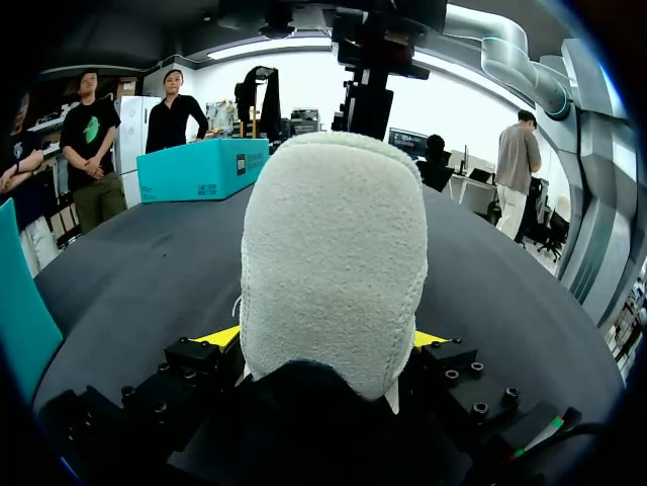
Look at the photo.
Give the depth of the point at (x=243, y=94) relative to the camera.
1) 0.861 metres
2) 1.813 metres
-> 2)
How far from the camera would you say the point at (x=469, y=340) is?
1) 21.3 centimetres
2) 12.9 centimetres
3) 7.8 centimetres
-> 2)
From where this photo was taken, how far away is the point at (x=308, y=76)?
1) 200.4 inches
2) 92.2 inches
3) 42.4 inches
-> 2)
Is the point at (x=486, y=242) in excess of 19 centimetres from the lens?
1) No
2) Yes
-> 2)
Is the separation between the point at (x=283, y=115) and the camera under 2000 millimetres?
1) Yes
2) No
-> 2)
